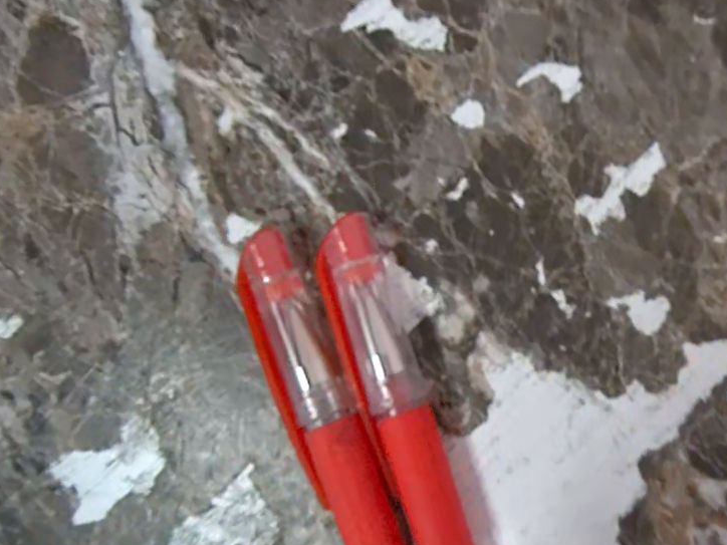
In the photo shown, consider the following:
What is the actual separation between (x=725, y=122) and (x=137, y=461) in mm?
135

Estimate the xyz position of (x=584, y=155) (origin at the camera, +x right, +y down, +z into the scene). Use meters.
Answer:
(0.044, -0.022, 0.130)

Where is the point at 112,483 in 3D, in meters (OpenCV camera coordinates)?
(-0.047, 0.040, 0.159)

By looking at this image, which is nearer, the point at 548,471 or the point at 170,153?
the point at 548,471

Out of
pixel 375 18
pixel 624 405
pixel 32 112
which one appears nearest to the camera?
pixel 624 405

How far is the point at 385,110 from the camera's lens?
0.474 ft

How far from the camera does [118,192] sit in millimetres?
162

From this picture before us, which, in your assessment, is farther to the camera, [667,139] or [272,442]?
[272,442]

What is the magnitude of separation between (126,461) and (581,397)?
0.094 metres

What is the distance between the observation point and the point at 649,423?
0.122 m

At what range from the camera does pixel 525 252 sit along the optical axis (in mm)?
133

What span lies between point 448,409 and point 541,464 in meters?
0.021

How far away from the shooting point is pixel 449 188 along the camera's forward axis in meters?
0.139

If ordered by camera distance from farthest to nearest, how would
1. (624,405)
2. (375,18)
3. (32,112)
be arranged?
(32,112)
(375,18)
(624,405)

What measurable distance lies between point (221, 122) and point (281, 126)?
0.50 inches

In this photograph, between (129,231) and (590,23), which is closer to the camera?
(590,23)

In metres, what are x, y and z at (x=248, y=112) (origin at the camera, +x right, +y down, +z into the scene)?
(-0.021, -0.030, 0.154)

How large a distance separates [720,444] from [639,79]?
0.229 ft

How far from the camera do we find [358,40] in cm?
14.7

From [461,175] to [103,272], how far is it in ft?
0.249

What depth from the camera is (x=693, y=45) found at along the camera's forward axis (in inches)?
4.87

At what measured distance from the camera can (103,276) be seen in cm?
16.2

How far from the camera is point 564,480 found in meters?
0.127
